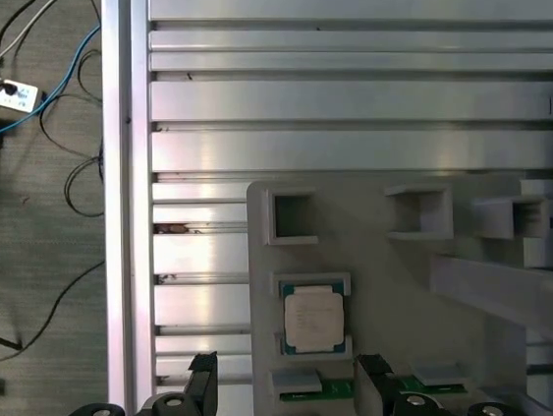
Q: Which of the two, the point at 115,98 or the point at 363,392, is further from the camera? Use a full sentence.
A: Out of the point at 115,98 and the point at 363,392, the one further from the camera is the point at 115,98.
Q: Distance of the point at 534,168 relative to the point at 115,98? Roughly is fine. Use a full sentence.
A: Taking depth into account, the point at 115,98 and the point at 534,168 are 13 inches apart.
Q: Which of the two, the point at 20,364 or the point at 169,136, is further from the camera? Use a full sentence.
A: Ranking the point at 20,364 and the point at 169,136 by depth, the farther comes out as the point at 20,364.
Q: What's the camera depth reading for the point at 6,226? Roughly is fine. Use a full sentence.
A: From the lens, the point at 6,226 is about 43 inches away.
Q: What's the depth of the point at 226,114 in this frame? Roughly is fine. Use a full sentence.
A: From the viewpoint of this photo, the point at 226,114 is 12 inches away.
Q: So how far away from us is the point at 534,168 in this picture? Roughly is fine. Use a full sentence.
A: Judging by eye, the point at 534,168 is 13 inches from the camera.
